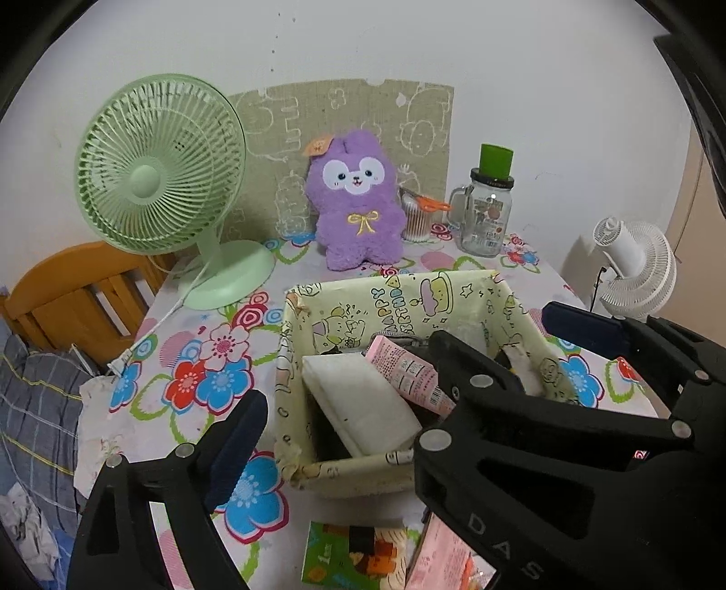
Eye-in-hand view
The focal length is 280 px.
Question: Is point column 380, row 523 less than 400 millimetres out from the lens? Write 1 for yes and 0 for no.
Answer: 1

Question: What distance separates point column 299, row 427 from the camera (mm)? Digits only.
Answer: 160

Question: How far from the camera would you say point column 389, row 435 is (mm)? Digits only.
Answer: 176

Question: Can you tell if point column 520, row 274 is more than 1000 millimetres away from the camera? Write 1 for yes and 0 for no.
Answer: 0

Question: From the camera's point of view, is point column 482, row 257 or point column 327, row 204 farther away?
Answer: point column 482, row 257

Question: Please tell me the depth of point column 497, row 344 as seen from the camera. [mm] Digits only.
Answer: 245

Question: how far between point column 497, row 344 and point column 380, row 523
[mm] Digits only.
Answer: 192

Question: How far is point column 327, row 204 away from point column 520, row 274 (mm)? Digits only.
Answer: 330

